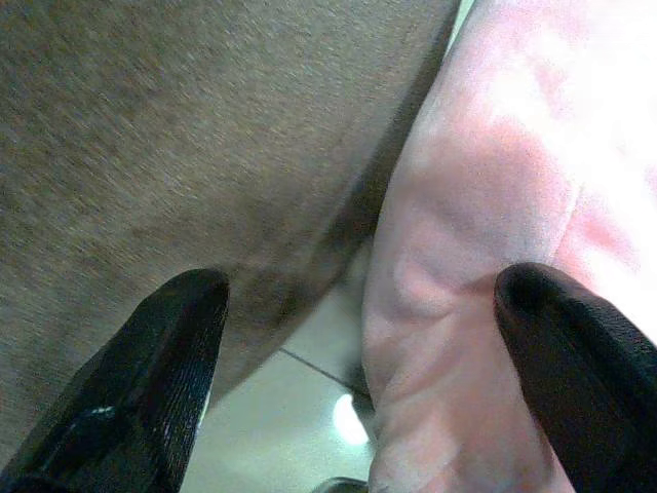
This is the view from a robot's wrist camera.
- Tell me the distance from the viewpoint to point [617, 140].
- 10.8 cm
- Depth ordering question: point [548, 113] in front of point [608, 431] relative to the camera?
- no
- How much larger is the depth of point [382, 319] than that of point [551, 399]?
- 4.0 cm
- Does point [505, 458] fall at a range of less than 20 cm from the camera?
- yes
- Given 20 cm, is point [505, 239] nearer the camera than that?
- yes
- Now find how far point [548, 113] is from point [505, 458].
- 8.5 cm
